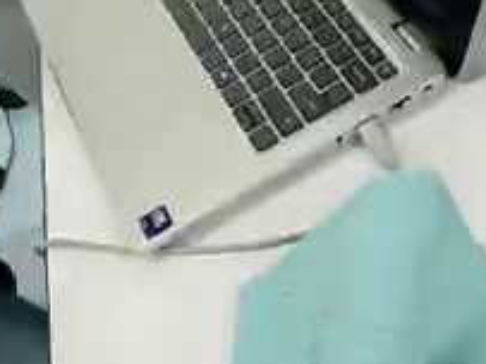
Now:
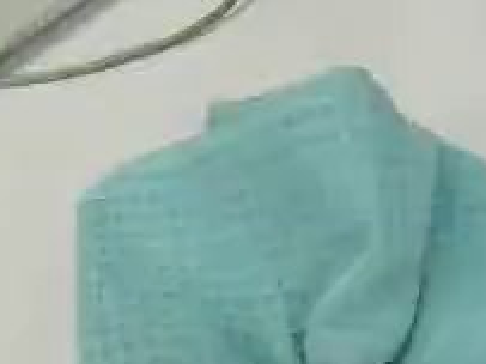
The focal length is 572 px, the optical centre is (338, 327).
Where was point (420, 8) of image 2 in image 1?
out of view
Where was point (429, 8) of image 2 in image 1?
out of view
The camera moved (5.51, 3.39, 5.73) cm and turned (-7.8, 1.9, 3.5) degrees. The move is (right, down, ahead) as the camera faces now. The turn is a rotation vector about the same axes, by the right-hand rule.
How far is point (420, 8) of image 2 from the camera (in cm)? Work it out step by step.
Match in image 1: out of view, so can't triangulate
Estimated depth: about 25.0 cm
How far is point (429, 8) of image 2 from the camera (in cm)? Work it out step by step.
Match in image 1: out of view, so can't triangulate
Estimated depth: about 24.9 cm
